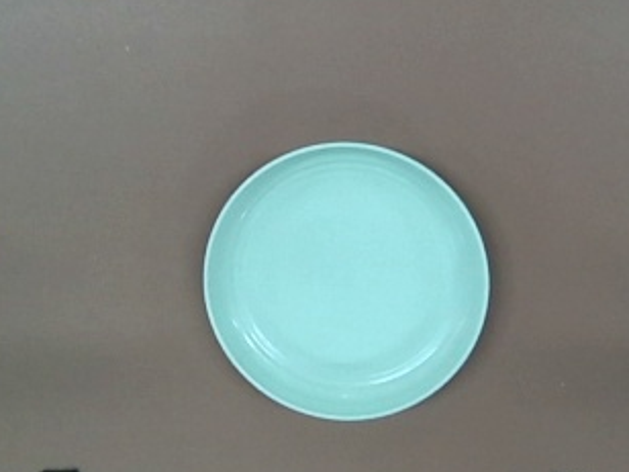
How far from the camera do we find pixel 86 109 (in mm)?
574

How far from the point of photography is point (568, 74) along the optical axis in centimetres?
52.4

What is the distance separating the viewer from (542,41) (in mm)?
522

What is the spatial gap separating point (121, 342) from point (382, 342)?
0.197 m

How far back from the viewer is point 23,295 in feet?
2.003

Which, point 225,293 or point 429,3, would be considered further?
point 225,293

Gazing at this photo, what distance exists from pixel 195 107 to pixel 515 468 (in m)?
0.355

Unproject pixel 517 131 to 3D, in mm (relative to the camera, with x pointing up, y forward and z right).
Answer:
(72, 536, 141)

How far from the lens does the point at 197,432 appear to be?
2.019ft

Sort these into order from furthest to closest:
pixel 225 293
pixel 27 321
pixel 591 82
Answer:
1. pixel 27 321
2. pixel 225 293
3. pixel 591 82

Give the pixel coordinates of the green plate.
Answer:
[346, 282]

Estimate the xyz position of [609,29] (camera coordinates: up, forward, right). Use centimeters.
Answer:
(13.9, 51.4, 19.9)

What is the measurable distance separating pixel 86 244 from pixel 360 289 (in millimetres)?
204

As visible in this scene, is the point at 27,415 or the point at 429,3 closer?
the point at 429,3

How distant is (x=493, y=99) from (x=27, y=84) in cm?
33.0

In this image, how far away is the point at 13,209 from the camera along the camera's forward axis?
598 millimetres

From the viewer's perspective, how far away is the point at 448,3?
52.5 cm

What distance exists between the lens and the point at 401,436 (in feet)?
1.949
